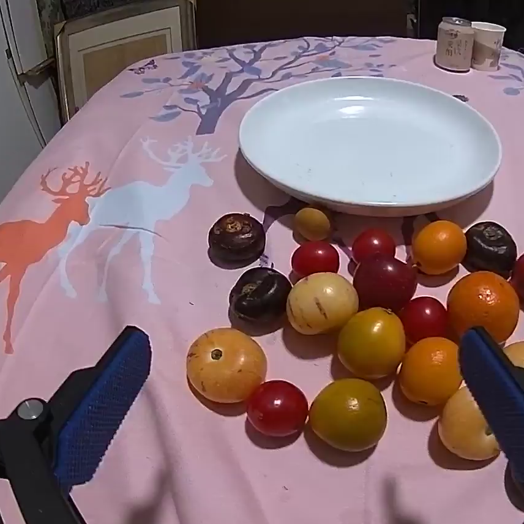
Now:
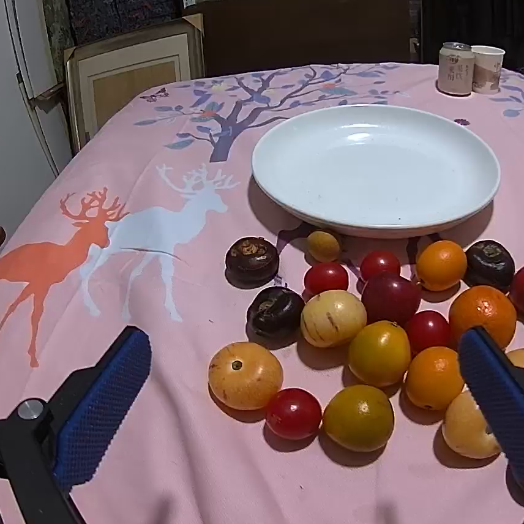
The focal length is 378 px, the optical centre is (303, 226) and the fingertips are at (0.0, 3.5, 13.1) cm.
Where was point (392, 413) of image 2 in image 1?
[384, 409]
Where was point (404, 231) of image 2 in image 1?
[399, 209]
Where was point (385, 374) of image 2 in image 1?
[378, 365]
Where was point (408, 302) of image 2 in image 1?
[403, 286]
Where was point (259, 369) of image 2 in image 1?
[240, 359]
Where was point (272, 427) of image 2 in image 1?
[254, 422]
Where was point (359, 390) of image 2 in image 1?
[348, 385]
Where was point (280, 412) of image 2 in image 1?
[262, 407]
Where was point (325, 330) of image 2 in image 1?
[313, 316]
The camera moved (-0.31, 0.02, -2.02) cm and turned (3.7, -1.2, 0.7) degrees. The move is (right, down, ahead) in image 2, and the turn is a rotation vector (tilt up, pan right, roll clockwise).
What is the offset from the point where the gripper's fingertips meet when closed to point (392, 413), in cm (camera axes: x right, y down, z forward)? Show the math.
Same point in image 1: (384, 409)
Lens distortion: too large to triangulate
Depth by eye ≈ 17.5 cm
Right of the camera ≈ 4.6 cm
Down from the camera ≈ 9.7 cm
From the fingertips = (right, down, depth) - fingertips = (4.6, 9.7, 17.5) - (0.0, 3.5, 13.1) = (4.6, 6.2, 4.4) cm
Between the fingers? no
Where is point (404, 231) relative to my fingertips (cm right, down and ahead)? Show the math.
Same point in image 1: (399, 209)
Lens distortion: small
Without the rotation = (399, 209) rotated by (-3.7, 1.2, -0.7) degrees = (407, 232)
Shift in x = 407 - 404 = 3 px, too small to triangulate
Depth by eye ≈ 28.2 cm
Right of the camera ≈ 7.7 cm
Down from the camera ≈ 0.4 cm
From the fingertips = (right, down, depth) - fingertips = (7.7, 0.4, 28.2) - (0.0, 3.5, 13.1) = (7.7, -3.1, 15.1) cm
Between the fingers? no
